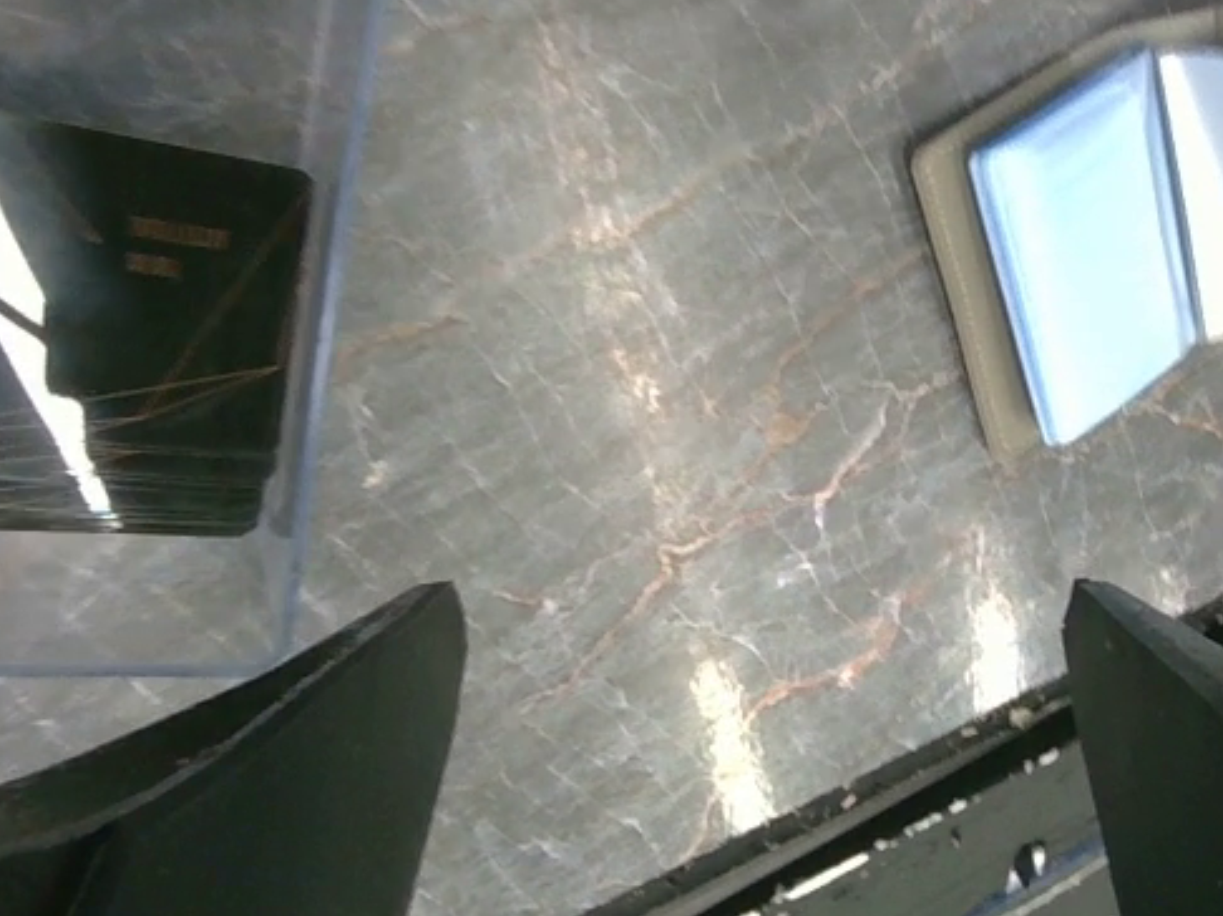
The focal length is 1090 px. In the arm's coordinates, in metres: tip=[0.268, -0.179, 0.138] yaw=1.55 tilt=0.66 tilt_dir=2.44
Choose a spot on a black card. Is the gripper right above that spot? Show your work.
Black card: at (1, 285)
Spot straight below the gripper: (523, 357)
Error right in the picture ≈ -0.093 m
Error up in the picture ≈ 0.035 m
Picture right, in the arm's axes = (cos(yaw), sin(yaw)) = (cos(1.55), sin(1.55)) = (0.021, 1.000)
Picture up, in the arm's axes = (-sin(yaw), cos(yaw)) = (-1.000, 0.021)
Move = error right × picture right + error up × picture up = -0.093 × (0.021, 1.000) + 0.035 × (-1.000, 0.021) = (-0.037, -0.092) m
Goal = tip + move = (0.268, -0.179) + (-0.037, -0.092) = (0.231, -0.271) m
Distance to move = √((-0.037)² + (-0.092)²) = 0.099 m
Lined up (within 0.02 m)? 0.099 ≥ 0.02, so no
